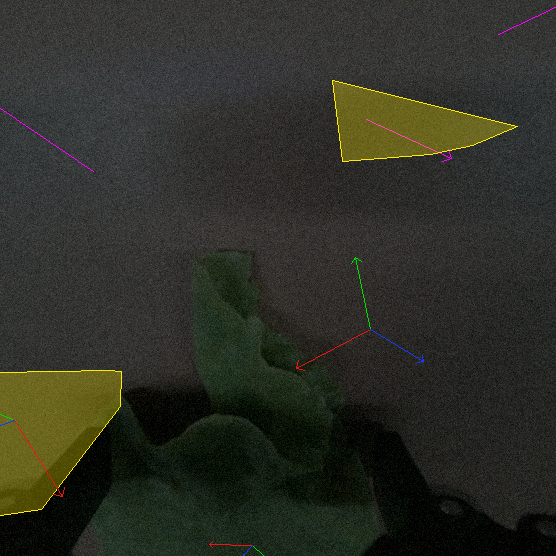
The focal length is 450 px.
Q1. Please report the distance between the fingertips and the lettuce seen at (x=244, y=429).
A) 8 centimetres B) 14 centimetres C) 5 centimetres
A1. C) 5 centimetres

